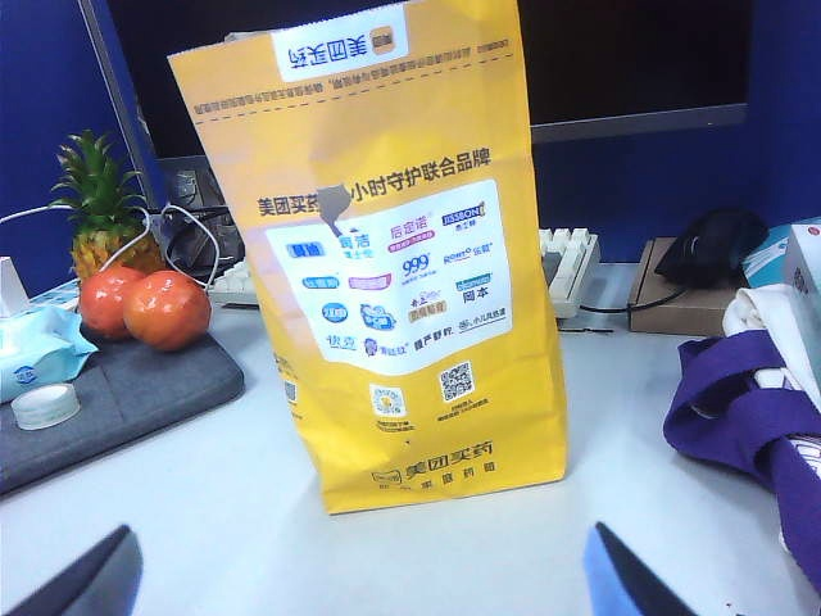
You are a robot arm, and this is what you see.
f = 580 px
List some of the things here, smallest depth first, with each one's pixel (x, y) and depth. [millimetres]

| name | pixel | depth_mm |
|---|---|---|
| yellow paper bag | [373, 168] | 253 |
| purple and white cloth | [747, 399] | 314 |
| black computer monitor | [595, 68] | 475 |
| white tape roll | [48, 406] | 477 |
| brown cardboard box | [695, 312] | 491 |
| black computer mouse | [713, 247] | 501 |
| dark gray mat | [126, 392] | 514 |
| blue tissue pack | [45, 345] | 546 |
| white keyboard | [568, 257] | 581 |
| pineapple | [103, 214] | 689 |
| white box | [13, 295] | 726 |

